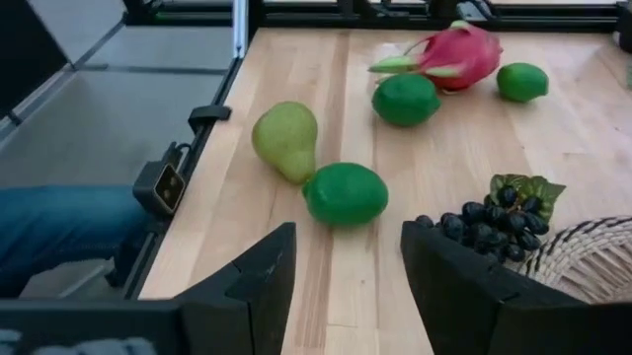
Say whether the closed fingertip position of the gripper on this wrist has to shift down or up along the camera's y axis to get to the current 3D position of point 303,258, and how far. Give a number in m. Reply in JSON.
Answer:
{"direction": "down", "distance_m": 0.063}

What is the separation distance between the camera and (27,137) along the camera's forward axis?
165.2cm

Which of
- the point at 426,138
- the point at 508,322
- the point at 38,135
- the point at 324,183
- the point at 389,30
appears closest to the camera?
the point at 508,322

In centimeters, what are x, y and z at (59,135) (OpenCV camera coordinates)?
(-135.1, -23.0, 165.5)

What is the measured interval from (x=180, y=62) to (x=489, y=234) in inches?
85.91

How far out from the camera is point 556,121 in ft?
1.43

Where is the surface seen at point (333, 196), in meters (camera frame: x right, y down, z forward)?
(0.015, 0.017, 0.308)

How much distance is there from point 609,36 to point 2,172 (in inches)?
87.94

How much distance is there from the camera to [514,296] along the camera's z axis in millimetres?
58

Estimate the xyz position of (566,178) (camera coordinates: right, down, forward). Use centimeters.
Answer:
(29.5, -0.1, 37.5)

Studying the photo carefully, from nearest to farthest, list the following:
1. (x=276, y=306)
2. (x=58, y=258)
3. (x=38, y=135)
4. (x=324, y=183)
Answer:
(x=276, y=306) → (x=324, y=183) → (x=58, y=258) → (x=38, y=135)

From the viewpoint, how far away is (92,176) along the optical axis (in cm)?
147.3

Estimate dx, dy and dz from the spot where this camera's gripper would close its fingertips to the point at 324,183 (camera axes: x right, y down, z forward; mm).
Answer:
(-4, -14, 204)

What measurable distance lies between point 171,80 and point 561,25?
1911 mm

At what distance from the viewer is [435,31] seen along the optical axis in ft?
1.95

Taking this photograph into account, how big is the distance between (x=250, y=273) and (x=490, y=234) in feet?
0.91

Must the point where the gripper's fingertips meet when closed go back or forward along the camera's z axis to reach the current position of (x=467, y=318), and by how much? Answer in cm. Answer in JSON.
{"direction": "back", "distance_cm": 4.2}

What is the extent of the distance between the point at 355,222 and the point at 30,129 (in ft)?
6.93

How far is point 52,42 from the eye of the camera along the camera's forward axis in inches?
77.71

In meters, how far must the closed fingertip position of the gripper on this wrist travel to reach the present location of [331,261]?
0.22

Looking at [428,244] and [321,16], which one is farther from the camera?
[321,16]

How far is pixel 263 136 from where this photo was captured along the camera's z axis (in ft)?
1.17

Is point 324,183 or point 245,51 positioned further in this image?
point 245,51

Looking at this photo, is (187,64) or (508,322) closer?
(508,322)

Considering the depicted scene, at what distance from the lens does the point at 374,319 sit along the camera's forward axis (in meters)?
0.29

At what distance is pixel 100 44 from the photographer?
2.20 meters

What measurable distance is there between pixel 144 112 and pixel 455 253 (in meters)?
1.96
